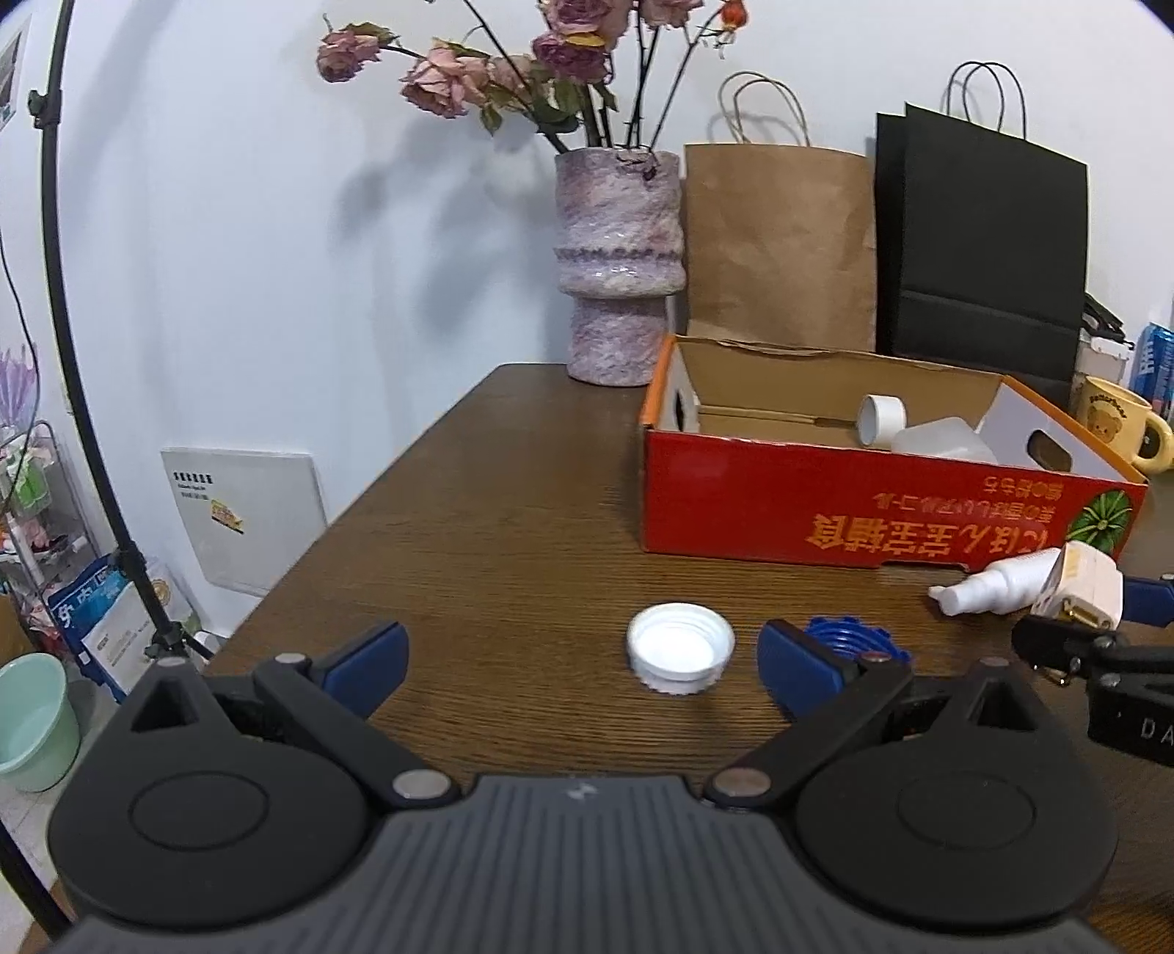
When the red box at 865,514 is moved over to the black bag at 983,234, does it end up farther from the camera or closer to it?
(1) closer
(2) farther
2
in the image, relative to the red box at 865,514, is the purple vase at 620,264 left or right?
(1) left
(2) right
1
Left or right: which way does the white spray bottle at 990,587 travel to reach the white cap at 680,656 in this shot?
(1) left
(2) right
1
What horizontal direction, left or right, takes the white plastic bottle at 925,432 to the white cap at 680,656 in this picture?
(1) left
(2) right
1
